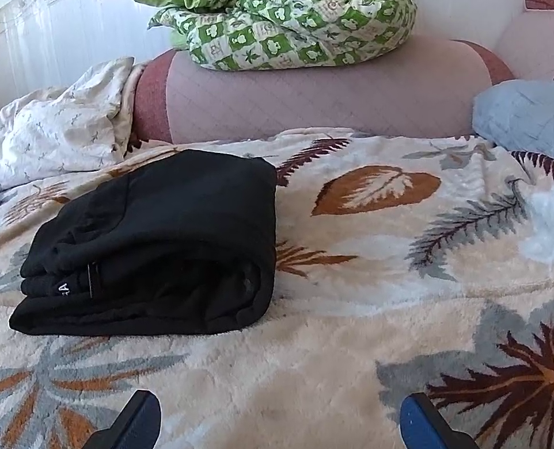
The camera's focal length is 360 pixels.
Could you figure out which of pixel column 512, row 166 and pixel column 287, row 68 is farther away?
pixel column 287, row 68

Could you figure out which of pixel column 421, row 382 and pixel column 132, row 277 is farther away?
pixel column 132, row 277

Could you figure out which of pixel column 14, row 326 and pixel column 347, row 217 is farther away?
pixel column 347, row 217

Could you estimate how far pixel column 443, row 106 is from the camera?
57.5cm

